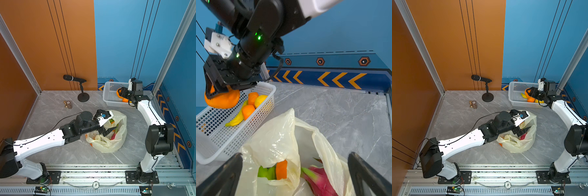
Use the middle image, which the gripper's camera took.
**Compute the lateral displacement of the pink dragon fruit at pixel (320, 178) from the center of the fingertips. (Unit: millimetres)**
Estimate: 58 millimetres to the right.

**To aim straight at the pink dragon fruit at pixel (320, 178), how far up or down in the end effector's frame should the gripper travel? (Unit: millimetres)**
174 millimetres down in the wrist view.

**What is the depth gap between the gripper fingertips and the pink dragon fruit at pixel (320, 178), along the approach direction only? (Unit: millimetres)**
Roughly 79 millimetres ahead of the tips.

